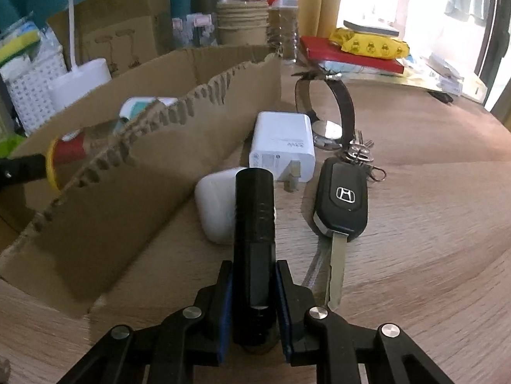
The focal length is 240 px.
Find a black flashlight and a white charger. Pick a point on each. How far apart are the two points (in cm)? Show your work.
Black flashlight: pixel (255, 214), depth ≈ 11.9 cm
White charger: pixel (282, 148), depth ≈ 15.8 cm
Offset in the image plane ≈ 4.6 cm
Depth offset = 15.8 - 11.9 = 3.9 cm
Total distance = √(offset in the image plane² + depth offset²) = √(4.6² + 3.9²) = 6.0 cm
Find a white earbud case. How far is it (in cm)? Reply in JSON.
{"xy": [214, 207], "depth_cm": 13.7}
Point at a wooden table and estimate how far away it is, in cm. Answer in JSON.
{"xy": [451, 245], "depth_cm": 13.3}
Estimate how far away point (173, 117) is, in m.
0.108
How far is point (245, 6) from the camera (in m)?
0.227
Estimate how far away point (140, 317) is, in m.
0.112
